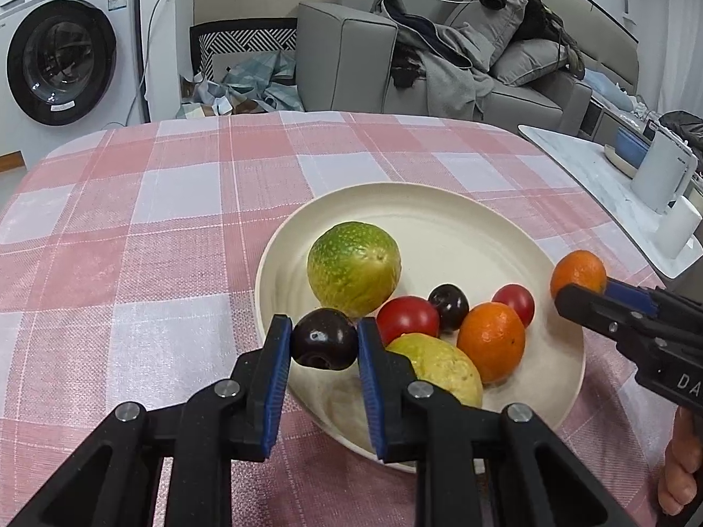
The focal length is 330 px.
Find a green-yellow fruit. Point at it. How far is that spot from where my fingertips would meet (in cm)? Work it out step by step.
Where the fingertips would meet: at (323, 326), depth ≈ 13.1 cm
Green-yellow fruit: at (354, 263), depth ≈ 14.6 cm
Ahead = object depth - fingertip depth = 14.6 - 13.1 = 1.5 cm
Right of the fingertips ≈ 1.4 cm
Down from the fingertips ≈ -2.4 cm
Total distance = sqrt(ahead^2 + right^2 + down^2) = sqrt(1.5^2 + 1.4^2 + (-2.4)^2) = 3.2 cm
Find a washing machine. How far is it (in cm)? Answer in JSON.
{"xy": [92, 74], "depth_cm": 80.4}
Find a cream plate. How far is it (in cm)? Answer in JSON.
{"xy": [450, 239], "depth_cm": 22.9}
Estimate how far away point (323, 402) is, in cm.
13.5
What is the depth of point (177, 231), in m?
0.217
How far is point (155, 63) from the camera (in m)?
0.929
